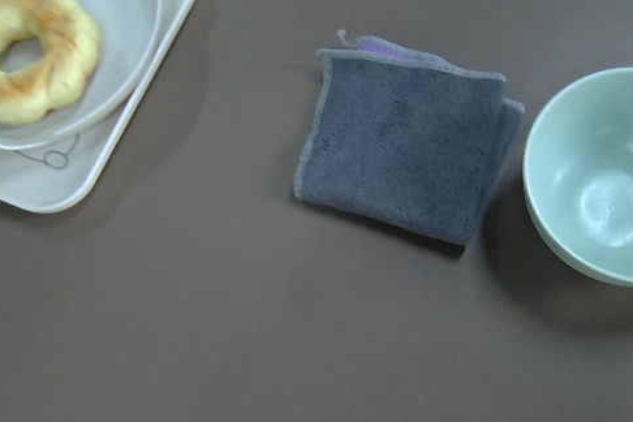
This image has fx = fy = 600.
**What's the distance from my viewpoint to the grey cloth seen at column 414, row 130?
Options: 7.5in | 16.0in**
16.0in

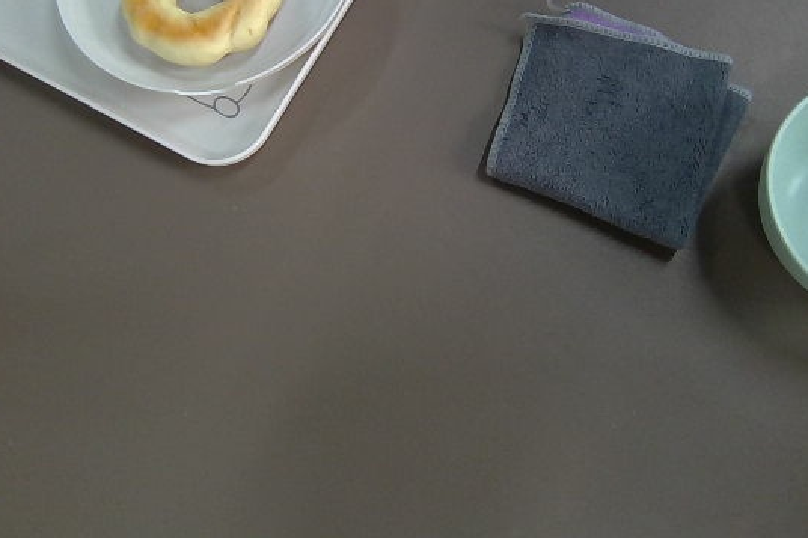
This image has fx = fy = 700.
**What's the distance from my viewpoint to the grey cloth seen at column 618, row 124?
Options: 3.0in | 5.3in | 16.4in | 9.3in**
16.4in

